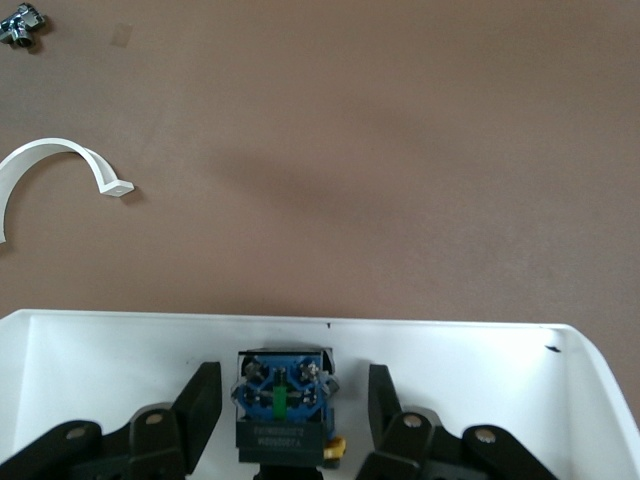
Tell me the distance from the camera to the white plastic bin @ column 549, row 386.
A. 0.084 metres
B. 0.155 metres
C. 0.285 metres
B. 0.155 metres
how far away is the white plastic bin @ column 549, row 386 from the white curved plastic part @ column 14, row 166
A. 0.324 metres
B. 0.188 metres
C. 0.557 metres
C. 0.557 metres
